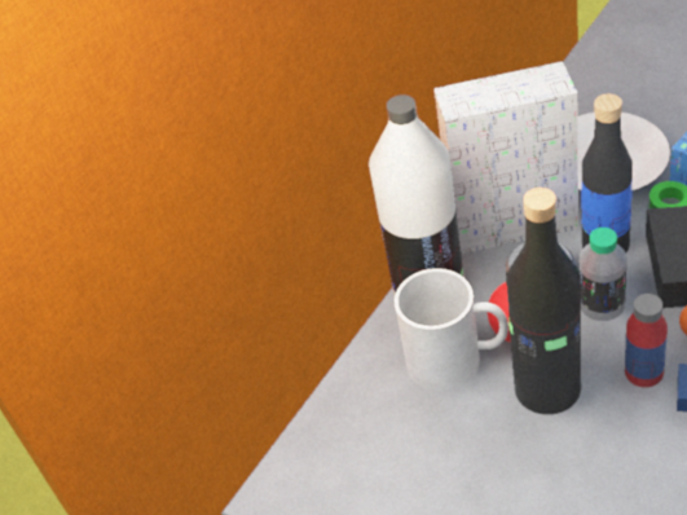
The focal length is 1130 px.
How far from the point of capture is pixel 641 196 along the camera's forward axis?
4.782ft

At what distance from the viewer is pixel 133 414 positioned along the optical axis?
1.587m

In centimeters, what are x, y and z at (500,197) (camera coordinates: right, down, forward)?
(19.2, -7.4, 137.4)

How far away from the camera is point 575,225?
1430mm

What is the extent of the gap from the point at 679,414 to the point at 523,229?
1.050 feet

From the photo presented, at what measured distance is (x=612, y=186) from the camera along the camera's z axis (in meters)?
1.298

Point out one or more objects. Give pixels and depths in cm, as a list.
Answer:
- box [676, 256]: 131.6 cm
- bottle [646, 342]: 119.6 cm

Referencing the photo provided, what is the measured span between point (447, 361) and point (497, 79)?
33.5cm

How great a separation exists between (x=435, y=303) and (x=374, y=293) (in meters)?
0.789

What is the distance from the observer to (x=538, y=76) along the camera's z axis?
51.24 inches

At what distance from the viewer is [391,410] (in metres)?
1.290

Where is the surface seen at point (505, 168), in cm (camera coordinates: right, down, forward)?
(19.4, -10.6, 134.2)

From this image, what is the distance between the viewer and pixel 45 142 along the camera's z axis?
1.284 metres

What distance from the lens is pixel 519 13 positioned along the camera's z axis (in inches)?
88.76
